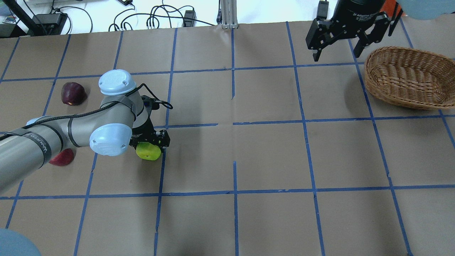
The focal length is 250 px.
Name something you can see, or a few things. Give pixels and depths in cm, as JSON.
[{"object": "dark purple apple", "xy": [72, 93], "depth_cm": 91.2}, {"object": "wicker basket", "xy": [413, 78], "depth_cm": 89.9}, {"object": "aluminium frame post", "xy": [229, 7], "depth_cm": 96.7}, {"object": "black cables bundle", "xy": [152, 17], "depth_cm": 118.6}]
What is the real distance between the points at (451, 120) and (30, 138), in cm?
118.1
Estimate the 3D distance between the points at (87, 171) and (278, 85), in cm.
74.2
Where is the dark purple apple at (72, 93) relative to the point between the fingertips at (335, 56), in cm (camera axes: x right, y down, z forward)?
-81.6, 3.9, 34.5
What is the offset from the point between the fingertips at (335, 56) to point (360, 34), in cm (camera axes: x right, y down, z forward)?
1.4, -1.9, -8.1
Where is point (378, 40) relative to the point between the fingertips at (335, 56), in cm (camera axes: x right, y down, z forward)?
6.4, -1.6, -5.5
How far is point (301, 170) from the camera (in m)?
0.802
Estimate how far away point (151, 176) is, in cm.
82.4
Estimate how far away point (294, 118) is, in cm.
87.7
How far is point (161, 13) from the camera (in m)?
1.239
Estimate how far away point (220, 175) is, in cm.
80.8
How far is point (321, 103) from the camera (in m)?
0.902
